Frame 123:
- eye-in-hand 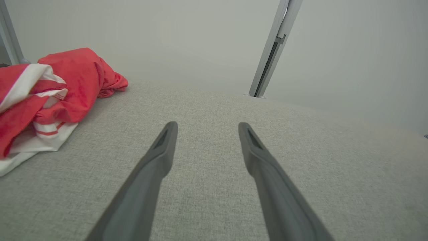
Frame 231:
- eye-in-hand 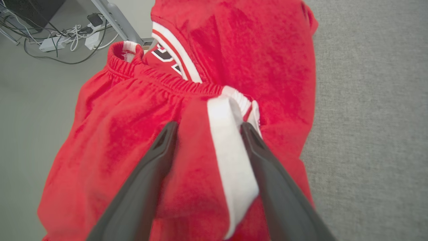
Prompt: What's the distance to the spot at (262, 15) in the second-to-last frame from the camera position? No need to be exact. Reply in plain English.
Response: Maybe 57 cm.

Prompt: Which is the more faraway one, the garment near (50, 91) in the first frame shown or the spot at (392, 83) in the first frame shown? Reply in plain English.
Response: The spot at (392, 83) in the first frame shown is the more distant one.

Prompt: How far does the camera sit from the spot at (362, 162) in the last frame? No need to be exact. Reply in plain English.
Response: Around 11 cm.

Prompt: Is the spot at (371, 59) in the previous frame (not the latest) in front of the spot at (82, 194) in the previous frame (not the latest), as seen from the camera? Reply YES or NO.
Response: NO

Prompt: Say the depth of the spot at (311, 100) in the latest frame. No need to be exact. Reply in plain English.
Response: 11 cm from the camera.

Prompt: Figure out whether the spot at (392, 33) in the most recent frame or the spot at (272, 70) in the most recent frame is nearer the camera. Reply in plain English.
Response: The spot at (272, 70) in the most recent frame is closer to the camera.

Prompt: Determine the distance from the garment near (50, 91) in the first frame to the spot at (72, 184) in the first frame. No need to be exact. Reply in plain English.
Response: That's roughly 12 cm.

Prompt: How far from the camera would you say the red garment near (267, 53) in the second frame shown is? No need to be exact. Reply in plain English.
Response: It's roughly 11 cm from the lens.

